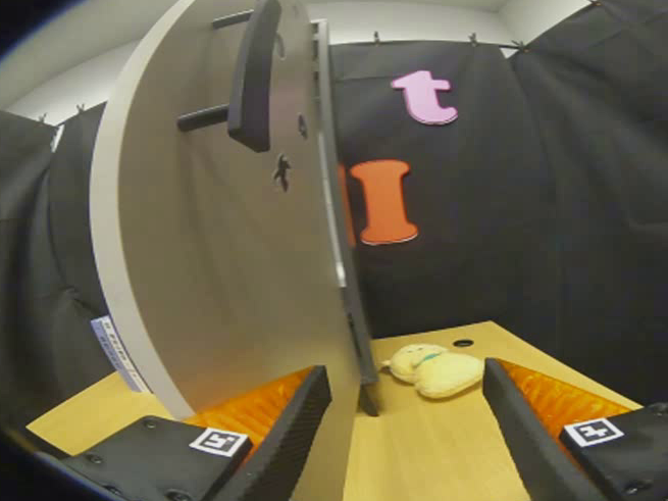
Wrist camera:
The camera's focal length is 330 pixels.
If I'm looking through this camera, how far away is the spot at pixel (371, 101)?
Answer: 1126 millimetres
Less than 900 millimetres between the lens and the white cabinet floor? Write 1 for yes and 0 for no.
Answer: I don't see any white cabinet floor in this image.
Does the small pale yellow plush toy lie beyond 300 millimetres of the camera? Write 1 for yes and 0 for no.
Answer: 1
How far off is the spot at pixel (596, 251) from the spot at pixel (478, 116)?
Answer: 738 millimetres
